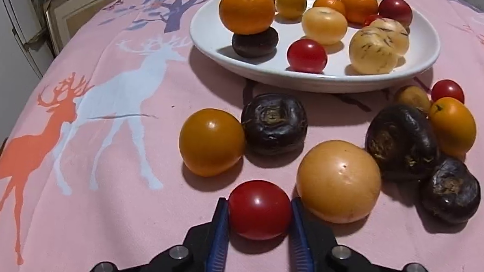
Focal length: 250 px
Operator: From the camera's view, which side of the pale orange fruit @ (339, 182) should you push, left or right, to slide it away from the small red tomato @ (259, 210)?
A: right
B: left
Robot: B: left
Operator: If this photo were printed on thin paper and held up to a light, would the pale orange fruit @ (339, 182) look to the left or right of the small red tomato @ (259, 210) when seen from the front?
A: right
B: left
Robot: A: right
